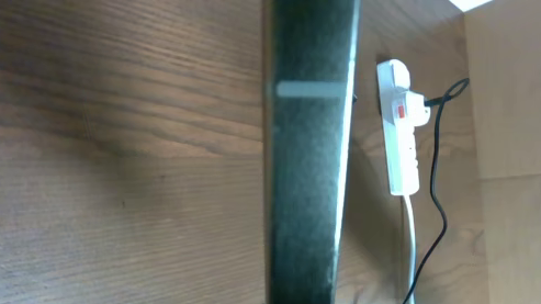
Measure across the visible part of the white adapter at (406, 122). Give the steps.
Actual span ~ 20.2 cm
Endpoints: (400, 62), (415, 193)
Span in the image = sqrt((415 - 400)**2 + (193 - 62)**2) = 132 px
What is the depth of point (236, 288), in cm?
33.7
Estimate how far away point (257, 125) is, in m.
0.37
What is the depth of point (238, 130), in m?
0.35
